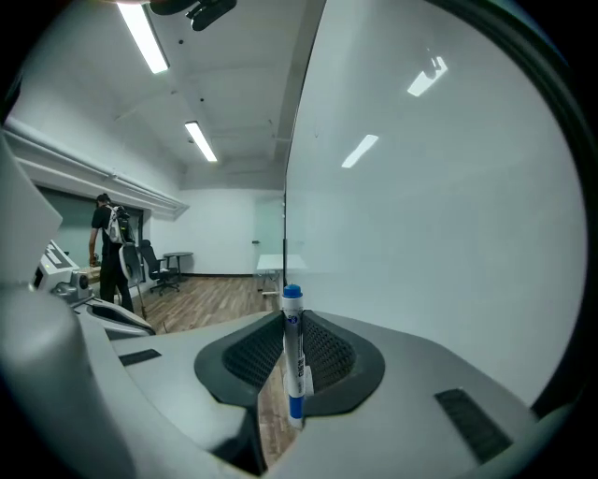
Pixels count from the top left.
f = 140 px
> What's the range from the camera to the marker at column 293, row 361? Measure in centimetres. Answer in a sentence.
The z-distance from the camera to the marker at column 293, row 361 is 10.0cm.
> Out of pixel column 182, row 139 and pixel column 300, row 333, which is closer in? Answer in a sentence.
Comparing pixel column 182, row 139 with pixel column 300, row 333, the nearer to the camera is pixel column 300, row 333.
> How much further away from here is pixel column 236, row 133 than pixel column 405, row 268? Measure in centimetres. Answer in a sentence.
Pixel column 236, row 133 is farther from the camera than pixel column 405, row 268 by 252.9cm.
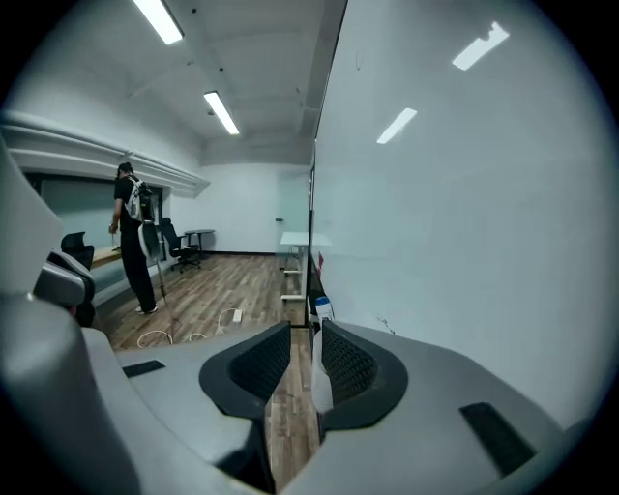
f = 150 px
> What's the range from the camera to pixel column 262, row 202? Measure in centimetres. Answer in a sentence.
The z-distance from the camera to pixel column 262, row 202 is 364.4cm.
